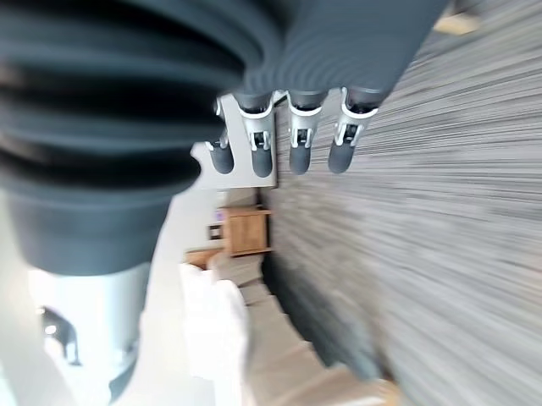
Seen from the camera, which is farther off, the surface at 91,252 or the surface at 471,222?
surface at 471,222
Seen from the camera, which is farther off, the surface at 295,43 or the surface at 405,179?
surface at 405,179
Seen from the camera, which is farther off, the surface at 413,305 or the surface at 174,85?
surface at 413,305
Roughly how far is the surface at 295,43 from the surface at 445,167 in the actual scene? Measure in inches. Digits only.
30.7
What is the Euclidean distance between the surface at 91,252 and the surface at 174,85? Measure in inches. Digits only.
2.0
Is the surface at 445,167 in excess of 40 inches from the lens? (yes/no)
no
